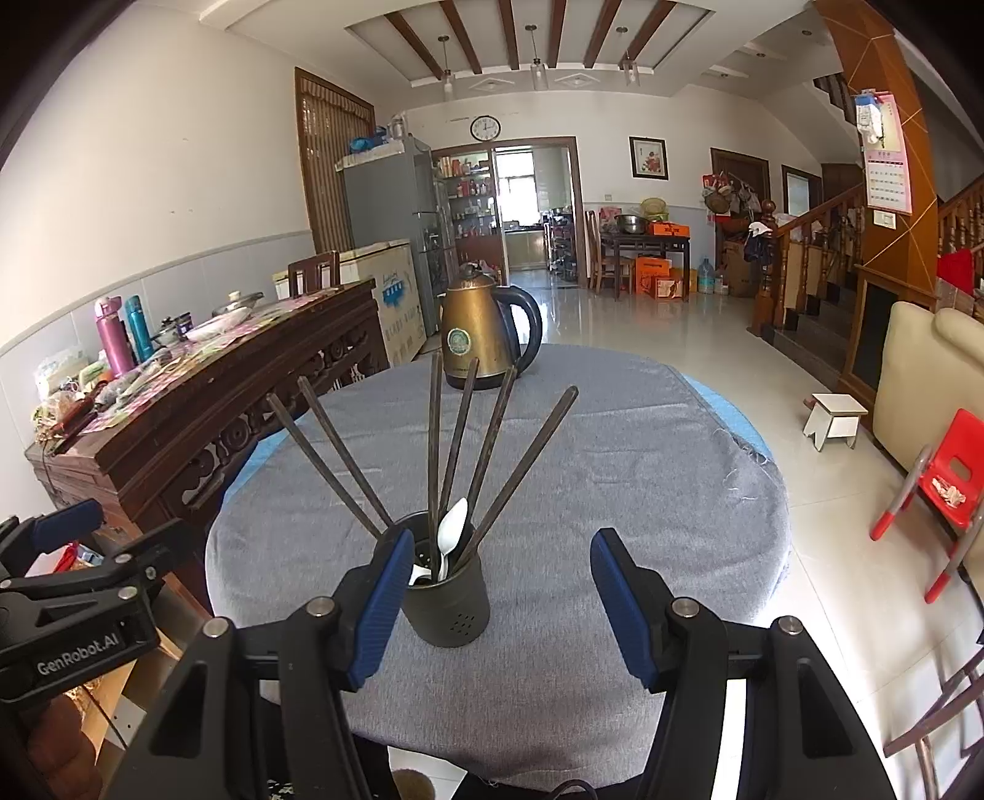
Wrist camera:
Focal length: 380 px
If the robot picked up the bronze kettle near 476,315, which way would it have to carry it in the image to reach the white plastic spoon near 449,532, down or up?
down
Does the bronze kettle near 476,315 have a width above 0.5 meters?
no
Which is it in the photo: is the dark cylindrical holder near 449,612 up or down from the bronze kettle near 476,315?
down
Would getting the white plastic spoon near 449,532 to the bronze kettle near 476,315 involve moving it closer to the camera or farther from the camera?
farther
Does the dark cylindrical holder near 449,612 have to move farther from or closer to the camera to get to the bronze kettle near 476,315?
farther
